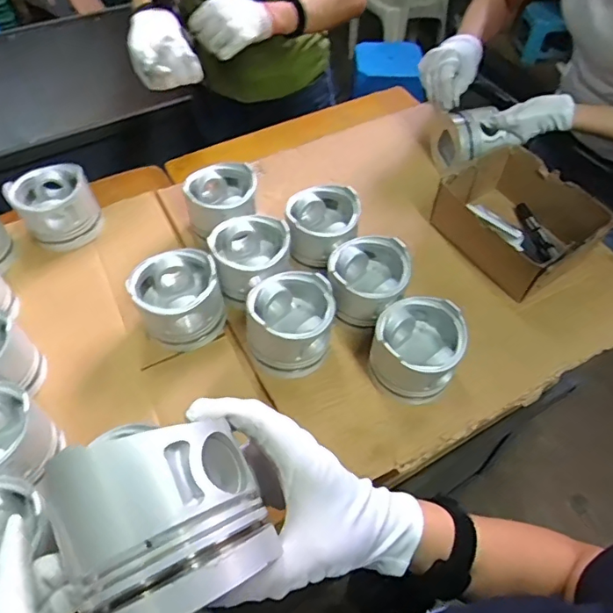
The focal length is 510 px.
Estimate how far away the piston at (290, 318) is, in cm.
61.7
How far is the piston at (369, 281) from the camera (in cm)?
67.1
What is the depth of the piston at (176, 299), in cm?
63.9
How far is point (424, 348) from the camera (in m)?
0.57
